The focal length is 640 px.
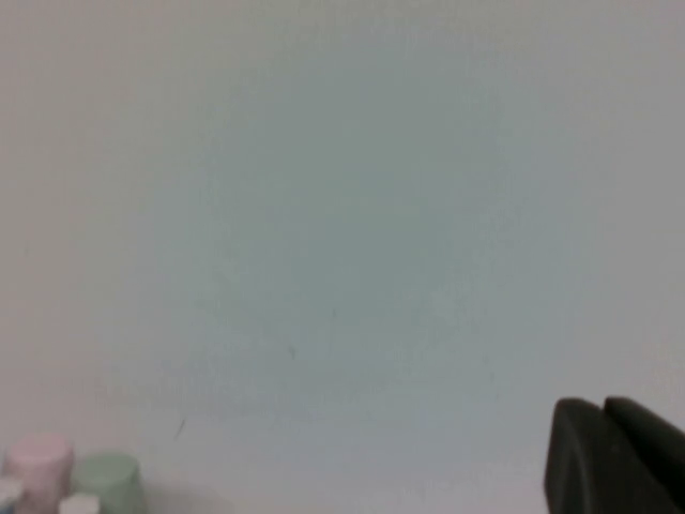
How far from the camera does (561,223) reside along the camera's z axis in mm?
634

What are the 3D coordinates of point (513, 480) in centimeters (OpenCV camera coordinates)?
(19.4, 23.4, 70.5)

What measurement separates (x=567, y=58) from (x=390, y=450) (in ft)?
1.416

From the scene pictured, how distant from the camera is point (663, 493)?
8.2 cm

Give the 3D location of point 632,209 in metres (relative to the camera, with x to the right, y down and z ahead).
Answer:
(0.288, -0.053, 0.629)

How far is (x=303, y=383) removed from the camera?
683 mm

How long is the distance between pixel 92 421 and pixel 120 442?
38 millimetres

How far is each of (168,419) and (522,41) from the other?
0.521m

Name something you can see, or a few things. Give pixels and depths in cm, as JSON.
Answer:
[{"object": "pink cup", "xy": [37, 462], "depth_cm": 57.2}]

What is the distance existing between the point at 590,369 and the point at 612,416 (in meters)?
0.613

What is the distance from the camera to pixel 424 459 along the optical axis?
0.702 metres

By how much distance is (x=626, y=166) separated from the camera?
619mm

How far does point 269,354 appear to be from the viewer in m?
0.677

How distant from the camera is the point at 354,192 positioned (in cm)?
63.2

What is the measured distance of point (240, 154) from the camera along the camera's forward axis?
0.629 metres
